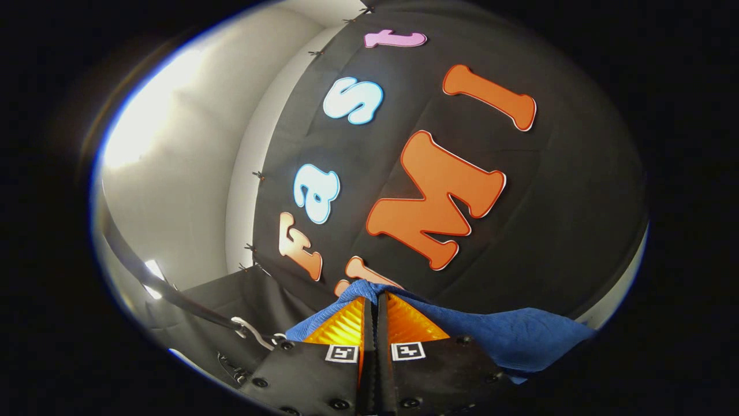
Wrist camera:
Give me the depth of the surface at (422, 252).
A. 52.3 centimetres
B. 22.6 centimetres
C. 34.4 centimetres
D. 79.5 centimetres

A

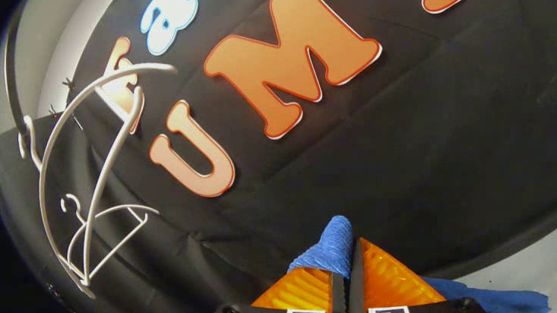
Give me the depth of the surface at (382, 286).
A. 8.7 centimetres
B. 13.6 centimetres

A

